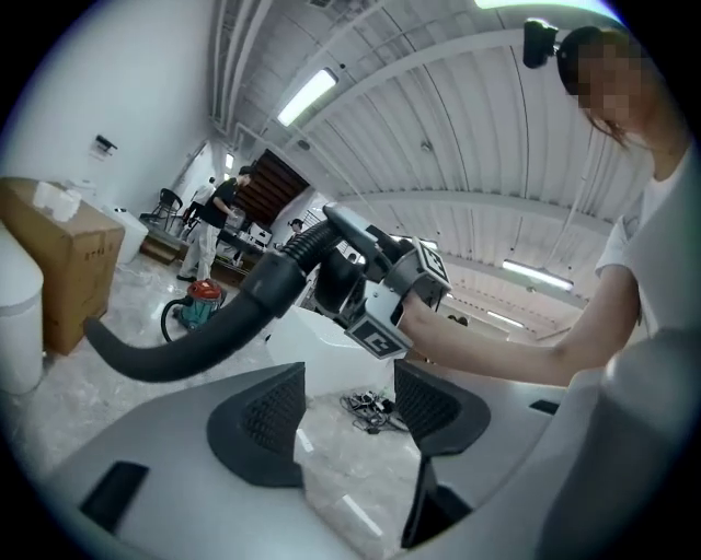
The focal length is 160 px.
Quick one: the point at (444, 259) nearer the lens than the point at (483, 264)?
No
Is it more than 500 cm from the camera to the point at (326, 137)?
No
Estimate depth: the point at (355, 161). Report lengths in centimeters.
239 cm
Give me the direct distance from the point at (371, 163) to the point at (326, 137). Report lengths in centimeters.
83 cm
